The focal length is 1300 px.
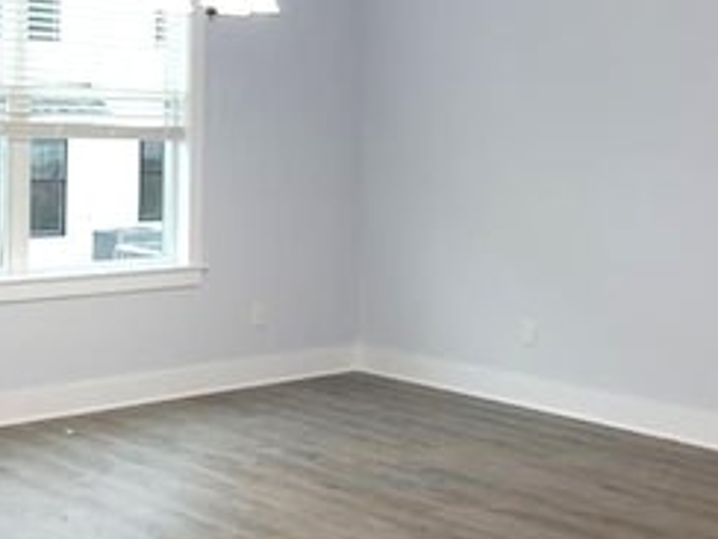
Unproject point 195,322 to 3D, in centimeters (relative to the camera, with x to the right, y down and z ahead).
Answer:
(-82, 26, 673)

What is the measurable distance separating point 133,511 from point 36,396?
159cm

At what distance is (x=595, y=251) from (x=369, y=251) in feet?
5.21

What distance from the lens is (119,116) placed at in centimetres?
638

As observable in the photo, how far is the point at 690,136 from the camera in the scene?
5720 millimetres

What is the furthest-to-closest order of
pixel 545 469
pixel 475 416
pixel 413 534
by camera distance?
pixel 475 416
pixel 545 469
pixel 413 534

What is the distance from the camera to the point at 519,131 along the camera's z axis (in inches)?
255

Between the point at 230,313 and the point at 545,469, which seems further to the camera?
the point at 230,313

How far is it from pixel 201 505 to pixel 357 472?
724 millimetres

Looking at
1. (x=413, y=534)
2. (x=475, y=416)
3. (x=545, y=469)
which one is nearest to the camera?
(x=413, y=534)

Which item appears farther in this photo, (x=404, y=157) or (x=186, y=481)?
(x=404, y=157)

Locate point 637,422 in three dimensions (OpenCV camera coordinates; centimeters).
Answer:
(129, 70, 603)

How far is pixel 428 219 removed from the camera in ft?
22.9

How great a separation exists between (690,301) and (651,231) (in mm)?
374

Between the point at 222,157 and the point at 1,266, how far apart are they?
125 centimetres

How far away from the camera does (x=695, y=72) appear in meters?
5.67

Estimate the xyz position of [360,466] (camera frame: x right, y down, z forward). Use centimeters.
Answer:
(1, 79, 538)

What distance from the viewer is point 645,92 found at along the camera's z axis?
588cm

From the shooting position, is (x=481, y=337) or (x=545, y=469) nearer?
(x=545, y=469)

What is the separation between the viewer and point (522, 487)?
5.08 m

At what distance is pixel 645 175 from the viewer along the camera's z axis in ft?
19.4

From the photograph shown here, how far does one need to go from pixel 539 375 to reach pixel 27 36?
2935mm

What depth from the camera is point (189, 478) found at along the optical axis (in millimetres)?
5177
